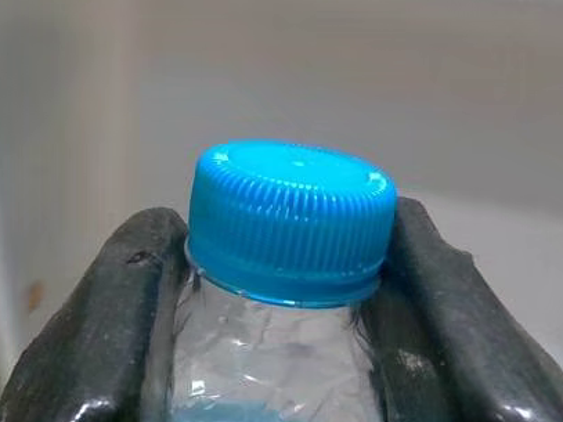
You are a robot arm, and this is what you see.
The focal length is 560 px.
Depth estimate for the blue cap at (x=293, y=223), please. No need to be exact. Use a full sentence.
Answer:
The depth of the blue cap at (x=293, y=223) is 3 inches.
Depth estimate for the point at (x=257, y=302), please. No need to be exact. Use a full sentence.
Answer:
The depth of the point at (x=257, y=302) is 3 inches.
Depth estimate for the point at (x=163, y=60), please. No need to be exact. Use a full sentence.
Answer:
The depth of the point at (x=163, y=60) is 9 inches.
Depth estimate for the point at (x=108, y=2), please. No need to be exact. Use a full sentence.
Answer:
The depth of the point at (x=108, y=2) is 7 inches.
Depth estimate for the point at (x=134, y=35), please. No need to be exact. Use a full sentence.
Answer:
The depth of the point at (x=134, y=35) is 8 inches.
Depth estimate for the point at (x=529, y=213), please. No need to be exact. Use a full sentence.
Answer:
The depth of the point at (x=529, y=213) is 10 inches.
